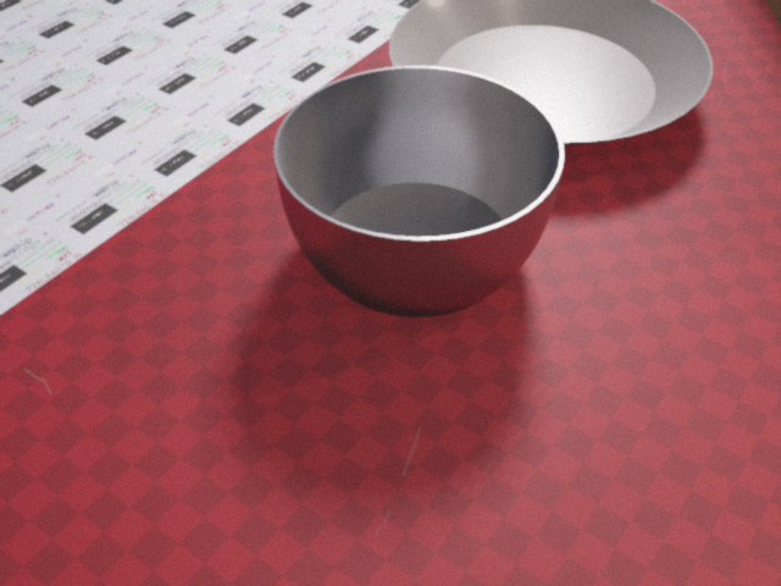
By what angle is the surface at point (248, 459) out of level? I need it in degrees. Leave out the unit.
0
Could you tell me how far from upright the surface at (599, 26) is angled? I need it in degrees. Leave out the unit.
52
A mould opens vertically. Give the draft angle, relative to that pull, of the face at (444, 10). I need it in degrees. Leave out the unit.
49
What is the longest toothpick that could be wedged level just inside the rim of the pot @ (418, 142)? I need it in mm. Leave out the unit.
103
